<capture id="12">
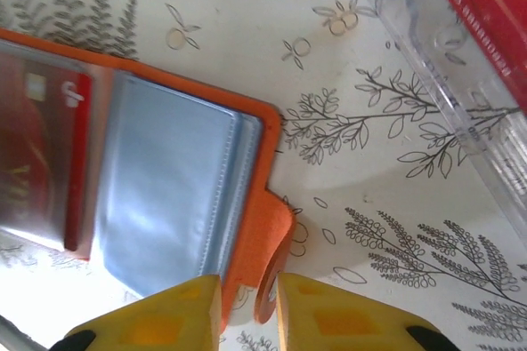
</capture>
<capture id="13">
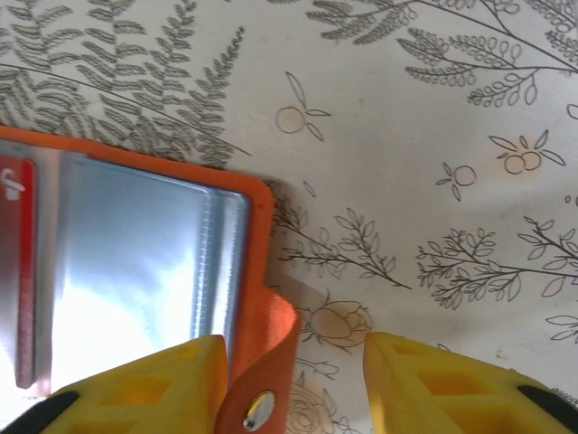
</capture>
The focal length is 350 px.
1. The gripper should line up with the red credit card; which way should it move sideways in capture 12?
left
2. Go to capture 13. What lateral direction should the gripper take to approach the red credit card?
left
